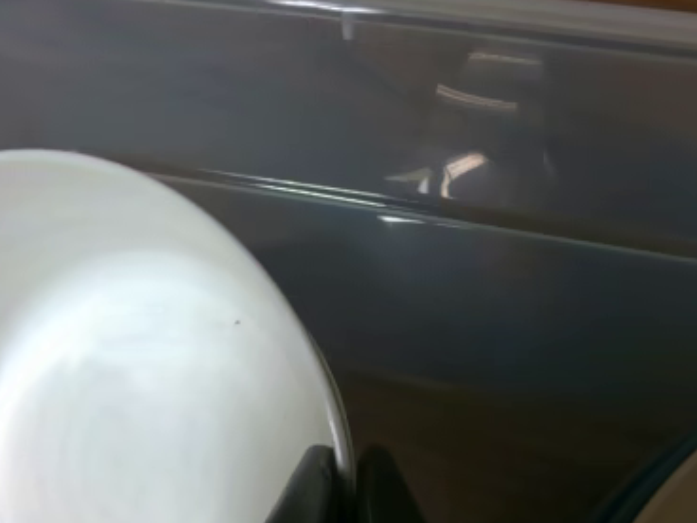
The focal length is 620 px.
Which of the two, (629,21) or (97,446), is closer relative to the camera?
(97,446)

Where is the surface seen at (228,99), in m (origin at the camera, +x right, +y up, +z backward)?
(-0.047, 0.063, -0.238)

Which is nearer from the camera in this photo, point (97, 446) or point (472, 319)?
point (97, 446)

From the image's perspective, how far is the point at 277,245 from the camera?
213 mm

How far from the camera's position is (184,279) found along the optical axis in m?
0.133

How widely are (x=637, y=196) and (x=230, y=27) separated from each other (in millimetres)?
171

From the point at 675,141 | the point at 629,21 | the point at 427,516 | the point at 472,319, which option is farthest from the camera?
the point at 629,21

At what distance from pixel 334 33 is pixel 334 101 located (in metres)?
0.034

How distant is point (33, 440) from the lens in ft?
0.447

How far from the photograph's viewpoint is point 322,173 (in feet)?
0.733

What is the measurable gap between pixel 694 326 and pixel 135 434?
16.9 centimetres

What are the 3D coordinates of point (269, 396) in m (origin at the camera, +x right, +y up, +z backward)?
(-0.016, -0.028, -0.128)

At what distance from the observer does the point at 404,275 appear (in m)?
0.205

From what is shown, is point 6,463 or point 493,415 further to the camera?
point 493,415

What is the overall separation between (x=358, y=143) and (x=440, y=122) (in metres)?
0.031

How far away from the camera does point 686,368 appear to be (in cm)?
18.9

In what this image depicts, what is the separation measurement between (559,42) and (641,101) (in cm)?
3.9

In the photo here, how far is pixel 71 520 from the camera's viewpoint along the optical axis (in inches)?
5.24

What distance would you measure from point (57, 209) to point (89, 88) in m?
0.137

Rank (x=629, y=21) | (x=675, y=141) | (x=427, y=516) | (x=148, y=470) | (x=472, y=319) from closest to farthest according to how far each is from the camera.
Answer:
(x=148, y=470)
(x=427, y=516)
(x=472, y=319)
(x=675, y=141)
(x=629, y=21)

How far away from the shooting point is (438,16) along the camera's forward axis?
251 millimetres

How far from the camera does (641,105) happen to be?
0.229 meters

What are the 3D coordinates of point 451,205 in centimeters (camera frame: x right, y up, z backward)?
(3.6, 1.9, -21.6)
